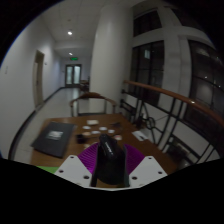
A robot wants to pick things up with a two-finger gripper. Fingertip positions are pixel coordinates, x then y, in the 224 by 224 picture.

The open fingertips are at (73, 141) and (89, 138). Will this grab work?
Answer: Yes

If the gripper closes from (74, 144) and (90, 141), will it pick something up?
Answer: No

